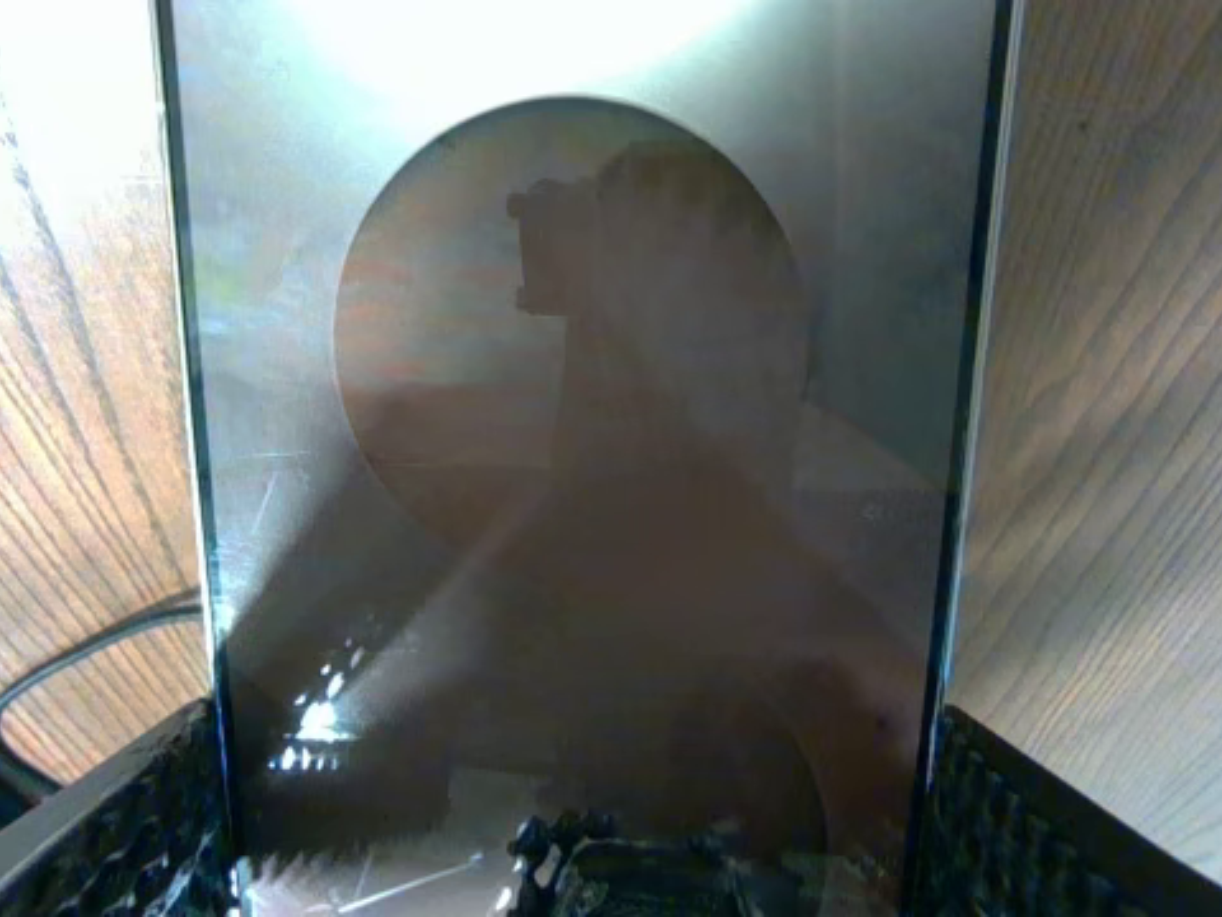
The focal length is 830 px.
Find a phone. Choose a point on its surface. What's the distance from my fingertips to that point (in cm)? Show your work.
Where the fingertips would meet: at (586, 752), depth ≈ 9.5 cm
Phone: at (584, 230), depth ≈ 7.5 cm
Ahead = object depth - fingertip depth = 7.5 - 9.5 = -2.0 cm
Right of the fingertips ≈ 0.0 cm
Down from the fingertips ≈ -5.5 cm
Distance = √(ahead² + right² + down²) = √((-2.0)² + 0.0² + (-5.5)²) = 5.9 cm
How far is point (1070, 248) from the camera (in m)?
0.22
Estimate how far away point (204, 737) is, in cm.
8.4
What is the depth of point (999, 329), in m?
0.23
